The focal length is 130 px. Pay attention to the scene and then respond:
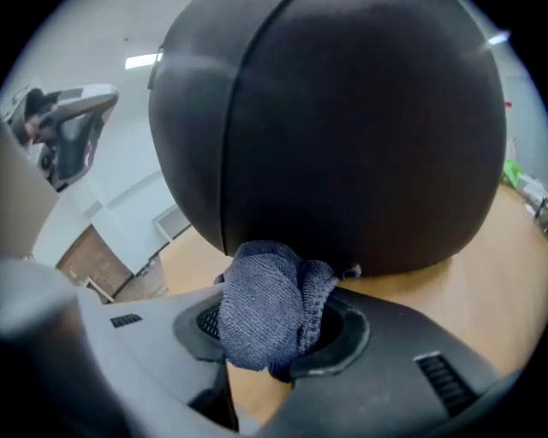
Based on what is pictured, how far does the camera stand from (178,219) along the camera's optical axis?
2653 millimetres

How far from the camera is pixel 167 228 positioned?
8.109 ft

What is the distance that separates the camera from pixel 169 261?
0.28 metres

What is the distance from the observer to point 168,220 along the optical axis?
247.2 centimetres

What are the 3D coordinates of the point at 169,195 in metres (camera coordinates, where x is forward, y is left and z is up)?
(2.455, 2.275, 0.488)

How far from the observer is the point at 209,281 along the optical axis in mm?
177

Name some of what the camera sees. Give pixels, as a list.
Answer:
- close backpack (342, 128)

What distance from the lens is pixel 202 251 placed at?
0.26 metres

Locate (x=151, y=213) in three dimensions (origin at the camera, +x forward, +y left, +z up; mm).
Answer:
(2169, 2557, 79)

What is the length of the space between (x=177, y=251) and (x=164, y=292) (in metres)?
1.72

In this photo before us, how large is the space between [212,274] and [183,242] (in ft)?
0.76

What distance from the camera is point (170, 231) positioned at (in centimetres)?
253.3

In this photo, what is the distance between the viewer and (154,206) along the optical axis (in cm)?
221.3
